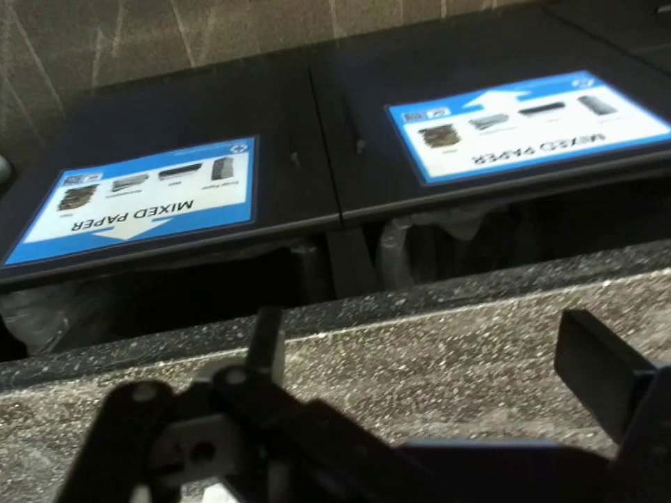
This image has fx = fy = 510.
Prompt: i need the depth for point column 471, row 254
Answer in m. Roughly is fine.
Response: 0.62 meters

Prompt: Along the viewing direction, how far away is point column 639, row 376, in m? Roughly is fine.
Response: 0.13 meters

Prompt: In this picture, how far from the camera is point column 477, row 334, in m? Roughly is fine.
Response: 0.41 meters

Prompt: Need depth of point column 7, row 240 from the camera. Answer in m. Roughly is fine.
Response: 0.60 meters

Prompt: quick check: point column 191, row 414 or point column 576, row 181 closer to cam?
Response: point column 191, row 414

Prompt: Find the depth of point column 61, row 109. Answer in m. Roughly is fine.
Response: 1.11 meters

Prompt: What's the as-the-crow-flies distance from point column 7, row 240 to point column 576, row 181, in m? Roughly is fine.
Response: 0.65 meters

